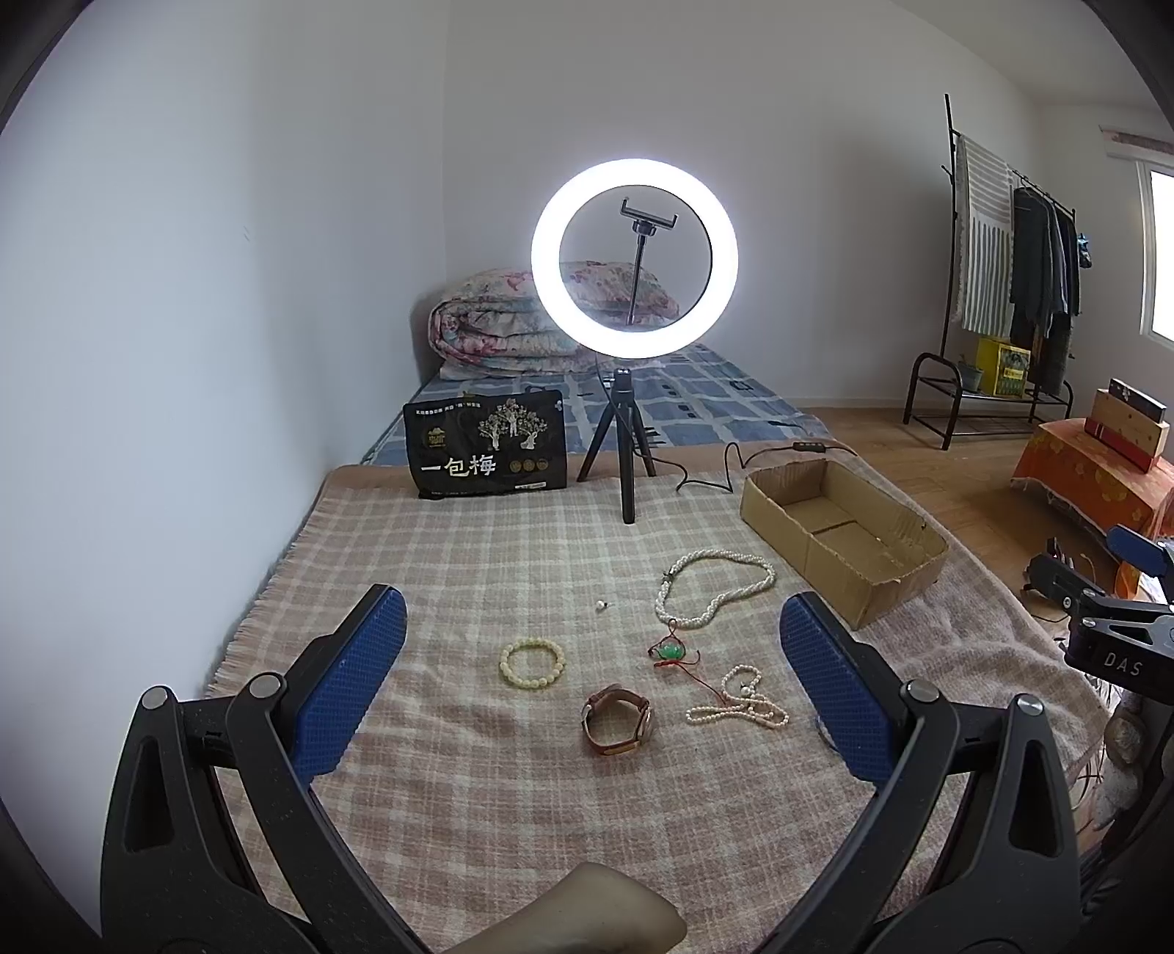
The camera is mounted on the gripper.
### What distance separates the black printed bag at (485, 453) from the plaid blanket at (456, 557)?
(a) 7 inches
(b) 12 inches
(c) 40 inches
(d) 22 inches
(a) 7 inches

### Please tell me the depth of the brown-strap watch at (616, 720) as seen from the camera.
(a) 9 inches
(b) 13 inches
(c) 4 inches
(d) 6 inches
(b) 13 inches

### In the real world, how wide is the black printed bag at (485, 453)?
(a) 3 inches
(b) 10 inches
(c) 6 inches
(c) 6 inches

